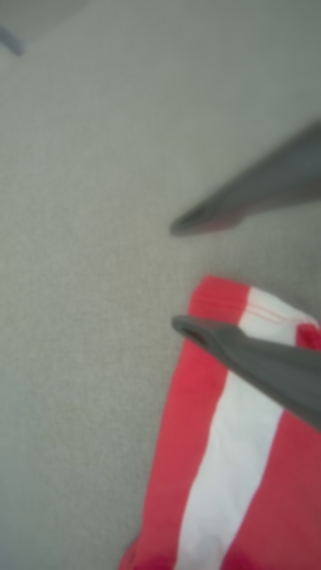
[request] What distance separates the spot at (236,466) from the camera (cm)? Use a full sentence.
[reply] From the lens, the spot at (236,466) is about 13.3 cm away.
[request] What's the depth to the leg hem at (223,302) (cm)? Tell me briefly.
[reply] The depth of the leg hem at (223,302) is 14.1 cm.
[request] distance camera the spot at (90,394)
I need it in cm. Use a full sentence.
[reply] The z-distance from the camera to the spot at (90,394) is 20.0 cm.
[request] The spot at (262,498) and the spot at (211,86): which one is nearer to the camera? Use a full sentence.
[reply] Looking at the spot at (262,498) and the spot at (211,86), the camera sits closer to the spot at (262,498).
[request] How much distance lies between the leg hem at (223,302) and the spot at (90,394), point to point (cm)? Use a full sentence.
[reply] The Euclidean distance from the leg hem at (223,302) to the spot at (90,394) measures 14.9 cm.
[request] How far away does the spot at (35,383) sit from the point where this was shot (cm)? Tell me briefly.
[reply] The depth of the spot at (35,383) is 23.1 cm.
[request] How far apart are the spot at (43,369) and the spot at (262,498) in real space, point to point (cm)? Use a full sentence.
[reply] The direct distance between the spot at (43,369) and the spot at (262,498) works out to 21.1 cm.
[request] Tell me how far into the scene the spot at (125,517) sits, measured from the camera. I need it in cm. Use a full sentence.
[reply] The estimated depth of the spot at (125,517) from the camera is 19.1 cm.
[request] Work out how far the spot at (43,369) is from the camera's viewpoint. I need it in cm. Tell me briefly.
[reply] The camera depth at the spot at (43,369) is 22.4 cm.
